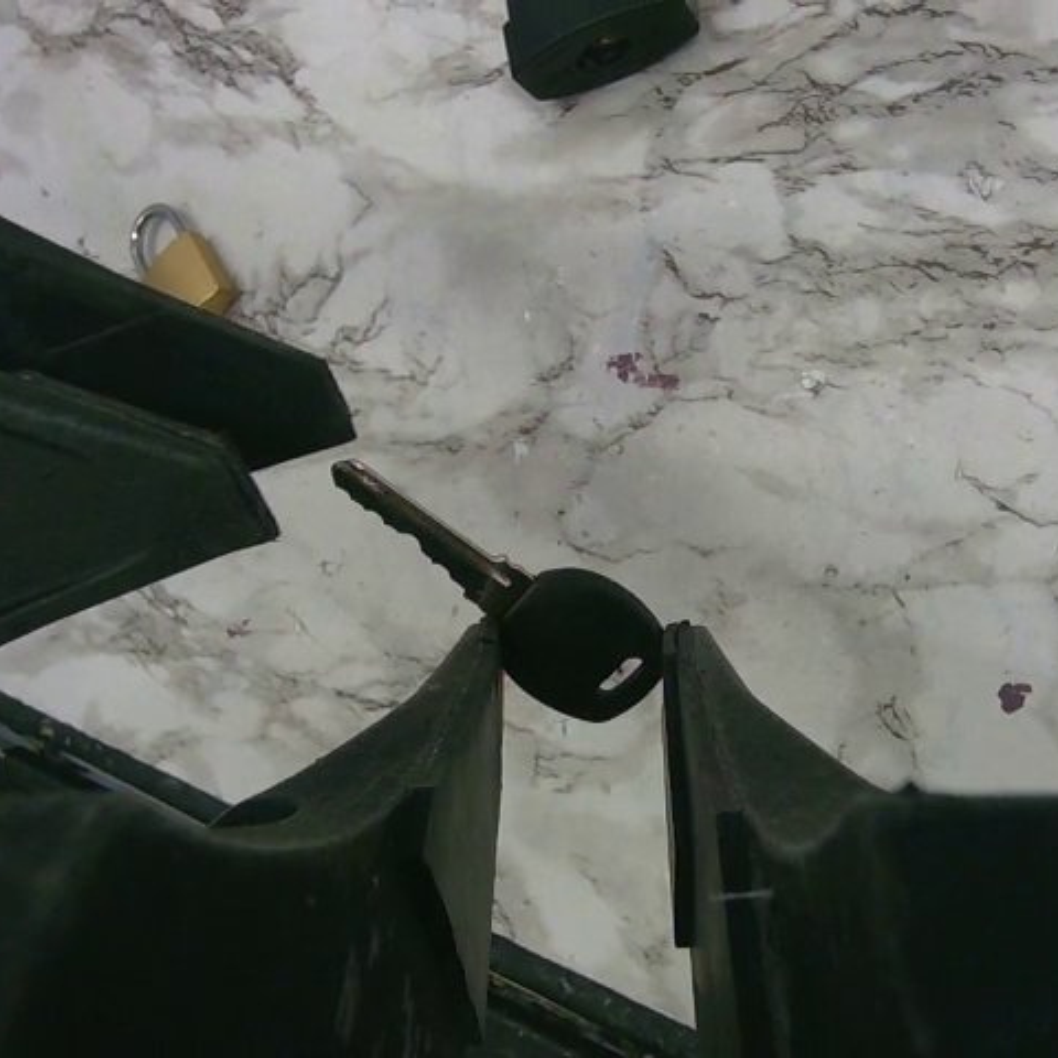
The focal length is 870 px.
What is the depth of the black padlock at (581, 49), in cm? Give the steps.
True size ≈ 5.0 cm
Edges: (508, 49), (675, 49)
Apparent size = 675 - 508 = 167 px
Depth = focal length * true size / apparent size = 870 * 5.0 / 167 = 26.0 cm
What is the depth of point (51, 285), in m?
0.137
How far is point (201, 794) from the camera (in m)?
0.370
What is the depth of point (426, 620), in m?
0.316
